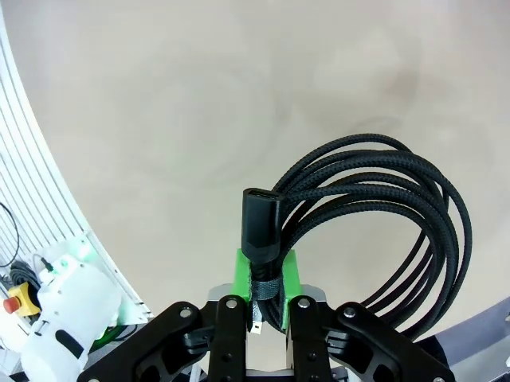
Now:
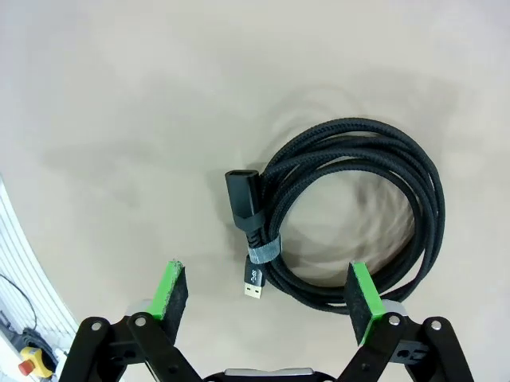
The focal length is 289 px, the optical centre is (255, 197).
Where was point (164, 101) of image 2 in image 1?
out of view
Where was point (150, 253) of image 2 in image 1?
out of view
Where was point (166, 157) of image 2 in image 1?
out of view
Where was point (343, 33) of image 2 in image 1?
out of view
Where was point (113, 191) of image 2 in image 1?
out of view
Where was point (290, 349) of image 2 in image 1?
[232, 41]
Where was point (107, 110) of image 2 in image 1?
out of view
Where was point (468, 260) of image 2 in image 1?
out of view
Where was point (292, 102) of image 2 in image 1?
out of view
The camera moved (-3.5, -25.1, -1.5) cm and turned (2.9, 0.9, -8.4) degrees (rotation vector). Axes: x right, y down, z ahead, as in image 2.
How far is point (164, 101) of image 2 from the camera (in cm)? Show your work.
Same point in image 1: out of view, so can't triangulate
Depth by eye ≈ 15.4 cm
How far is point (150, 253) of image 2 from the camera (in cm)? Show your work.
Same point in image 1: out of view, so can't triangulate
Depth by eye ≈ 19.8 cm
